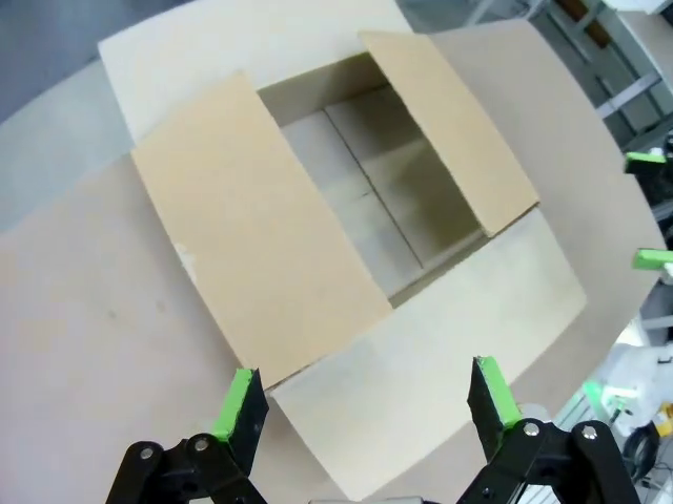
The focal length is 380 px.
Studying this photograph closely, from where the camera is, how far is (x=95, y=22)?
130.6 cm

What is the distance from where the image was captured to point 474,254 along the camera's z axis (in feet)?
1.17

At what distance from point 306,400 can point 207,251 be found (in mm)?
147

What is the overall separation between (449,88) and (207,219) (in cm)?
28.4

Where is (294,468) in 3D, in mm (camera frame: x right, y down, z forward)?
(-46, 231, 373)

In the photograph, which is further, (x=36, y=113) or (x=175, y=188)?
(x=36, y=113)

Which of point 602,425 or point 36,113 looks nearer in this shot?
point 602,425

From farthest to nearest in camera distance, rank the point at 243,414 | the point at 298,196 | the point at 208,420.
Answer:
1. the point at 208,420
2. the point at 298,196
3. the point at 243,414

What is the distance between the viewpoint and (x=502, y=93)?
544 millimetres

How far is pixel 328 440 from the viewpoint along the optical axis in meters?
0.30

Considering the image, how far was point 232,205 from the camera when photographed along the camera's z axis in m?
0.29

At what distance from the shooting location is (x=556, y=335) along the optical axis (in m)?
0.37

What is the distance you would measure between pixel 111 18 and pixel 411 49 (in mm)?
1743

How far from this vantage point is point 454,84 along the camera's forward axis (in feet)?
1.25

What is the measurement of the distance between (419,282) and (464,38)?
1.475 ft

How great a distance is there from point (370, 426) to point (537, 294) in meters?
0.22

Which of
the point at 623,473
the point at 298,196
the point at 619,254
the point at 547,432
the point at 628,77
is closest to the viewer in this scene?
the point at 623,473

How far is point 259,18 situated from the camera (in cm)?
34.3

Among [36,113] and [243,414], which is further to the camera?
[36,113]

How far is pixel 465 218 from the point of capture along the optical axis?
1.547 feet

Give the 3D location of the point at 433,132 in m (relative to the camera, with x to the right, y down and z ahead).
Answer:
(0.090, -0.115, 0.332)

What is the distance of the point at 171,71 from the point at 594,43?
3055 millimetres

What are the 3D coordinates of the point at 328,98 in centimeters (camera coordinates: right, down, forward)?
(-1.0, -19.6, 44.2)
